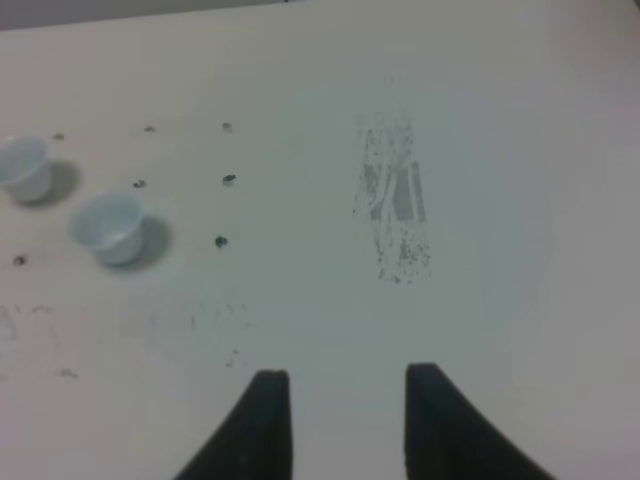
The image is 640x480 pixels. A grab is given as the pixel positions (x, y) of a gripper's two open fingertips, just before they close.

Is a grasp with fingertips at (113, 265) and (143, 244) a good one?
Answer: No

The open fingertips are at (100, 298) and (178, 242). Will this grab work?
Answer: No

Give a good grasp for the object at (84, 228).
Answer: [[64, 269], [161, 206]]

